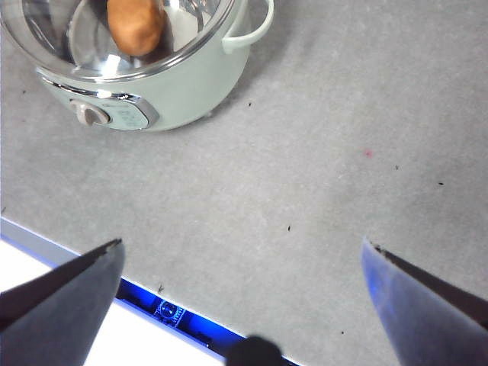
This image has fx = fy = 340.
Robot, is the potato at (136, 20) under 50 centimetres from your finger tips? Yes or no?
Yes
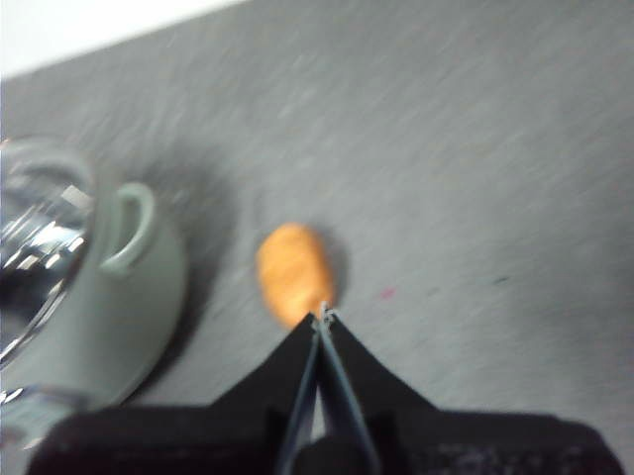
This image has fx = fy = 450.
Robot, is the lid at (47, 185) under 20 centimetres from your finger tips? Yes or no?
No
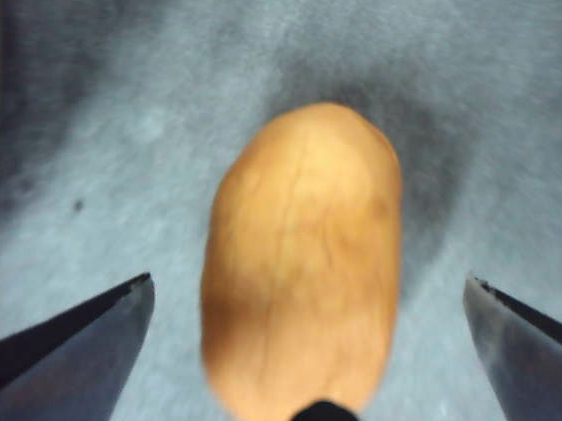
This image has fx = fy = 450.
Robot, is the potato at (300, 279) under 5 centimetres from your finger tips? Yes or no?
Yes
